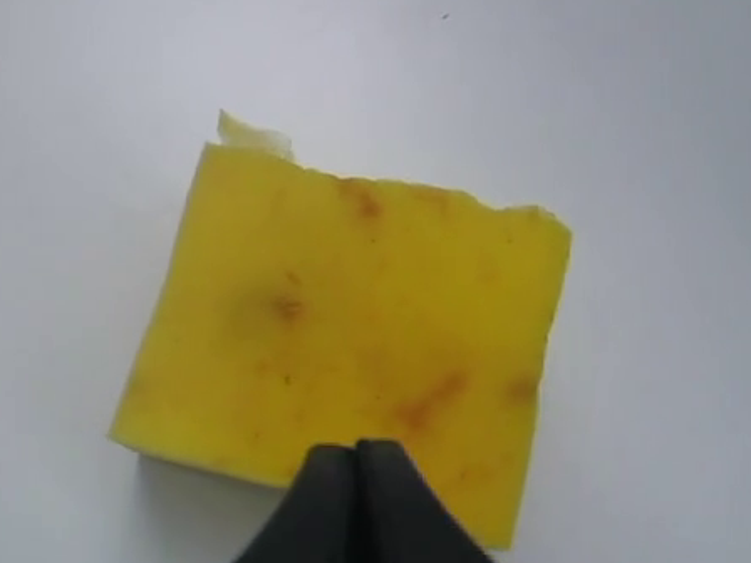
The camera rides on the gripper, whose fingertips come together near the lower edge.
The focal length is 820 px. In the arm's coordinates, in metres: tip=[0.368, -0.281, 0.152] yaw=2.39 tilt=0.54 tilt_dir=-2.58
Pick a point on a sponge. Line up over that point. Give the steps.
Sponge: at (349, 346)
Where the gripper would land: (273, 484)
Offset right in the image: about 0.018 m
Offset up in the image: about 0.043 m
Image right, in the arm's axes = (cos(yaw), sin(yaw)) = (cos(2.39), sin(2.39)) = (-0.731, 0.683)
Image up, in the arm's axes = (-sin(yaw), cos(yaw)) = (-0.683, -0.731)
Move = offset right * image right + offset up * image up = 0.018 * (-0.731, 0.683) + 0.043 * (-0.683, -0.731) = (-0.043, -0.019) m
New position = tip + move = (0.368, -0.281) + (-0.043, -0.019) = (0.325, -0.300) m
Distance to move = sqrt((-0.043)^2 + (-0.019)^2) = 0.047 m
Lined up before the move (within 0.02 m)? 0.047 >= 0.02, so no
